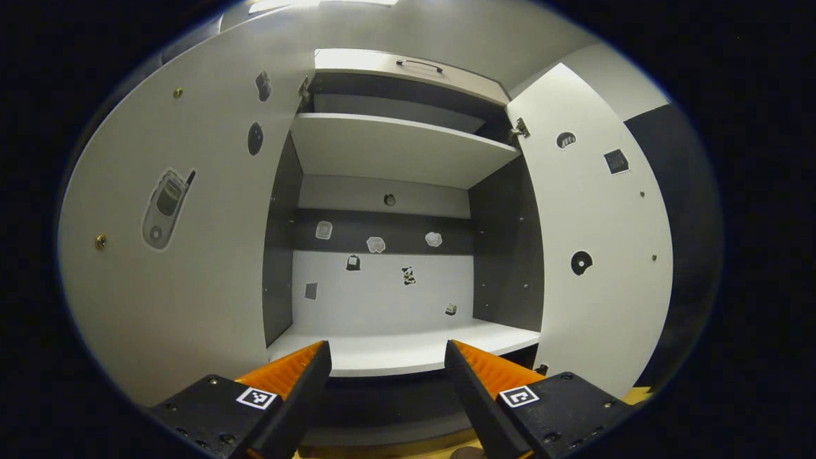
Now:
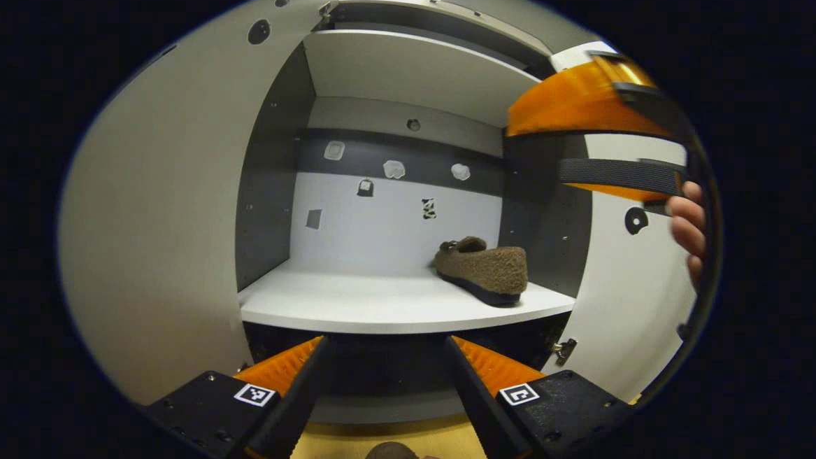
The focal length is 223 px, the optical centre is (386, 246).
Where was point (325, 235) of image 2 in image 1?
[322, 304]
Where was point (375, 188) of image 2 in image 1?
[361, 262]
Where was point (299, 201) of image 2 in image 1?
[297, 276]
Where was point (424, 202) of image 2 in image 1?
[403, 270]
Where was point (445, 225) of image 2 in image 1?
[424, 288]
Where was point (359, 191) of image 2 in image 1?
[348, 266]
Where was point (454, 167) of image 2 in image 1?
[428, 236]
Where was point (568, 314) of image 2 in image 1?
[535, 346]
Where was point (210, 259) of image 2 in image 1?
[250, 334]
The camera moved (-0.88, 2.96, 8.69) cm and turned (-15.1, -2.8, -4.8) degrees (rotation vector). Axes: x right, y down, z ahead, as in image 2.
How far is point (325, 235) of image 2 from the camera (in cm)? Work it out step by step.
Same point in image 1: (322, 304)
Lens distortion: too large to triangulate
Estimated depth ≈ 44.9 cm
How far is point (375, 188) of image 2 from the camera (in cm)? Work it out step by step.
Same point in image 1: (361, 262)
Lens distortion: too large to triangulate
Estimated depth ≈ 43.9 cm
